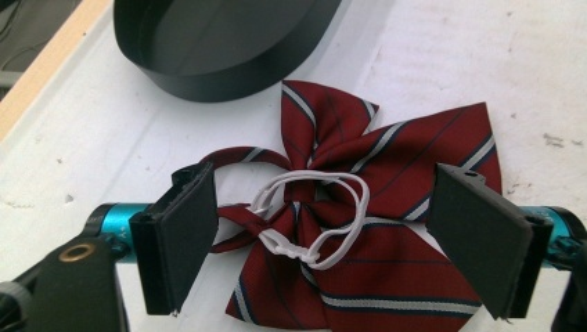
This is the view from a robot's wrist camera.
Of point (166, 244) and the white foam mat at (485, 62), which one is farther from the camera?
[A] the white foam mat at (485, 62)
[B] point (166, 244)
A
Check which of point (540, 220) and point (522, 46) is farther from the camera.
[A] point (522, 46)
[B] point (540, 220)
A
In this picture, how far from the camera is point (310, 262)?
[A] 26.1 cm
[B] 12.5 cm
B
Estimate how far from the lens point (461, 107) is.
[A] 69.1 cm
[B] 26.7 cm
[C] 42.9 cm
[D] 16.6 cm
D
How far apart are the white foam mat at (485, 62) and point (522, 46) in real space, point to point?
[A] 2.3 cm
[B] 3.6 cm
A
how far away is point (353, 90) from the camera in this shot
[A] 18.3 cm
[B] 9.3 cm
A
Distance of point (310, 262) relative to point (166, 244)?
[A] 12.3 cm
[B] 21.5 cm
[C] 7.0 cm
C
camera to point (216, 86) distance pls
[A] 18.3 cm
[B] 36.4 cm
A
